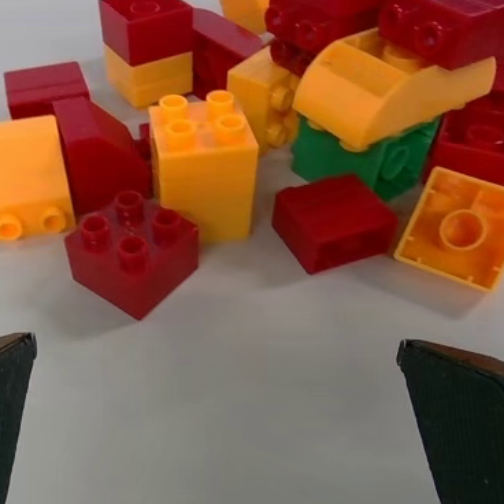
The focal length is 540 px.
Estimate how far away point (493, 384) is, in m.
0.075
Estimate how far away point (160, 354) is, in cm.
16.7
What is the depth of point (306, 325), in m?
0.173
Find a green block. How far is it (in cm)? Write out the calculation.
Location: (391, 165)
Edge pixels: (293, 160), (425, 159)
Apparent size = √((425 − 293)² + (160 − 159)²) = 132 px
True size ≈ 4.8 cm
Depth = focal length × true size ÷ apparent size = 540 × 4.8 ÷ 132 = 19.6 cm
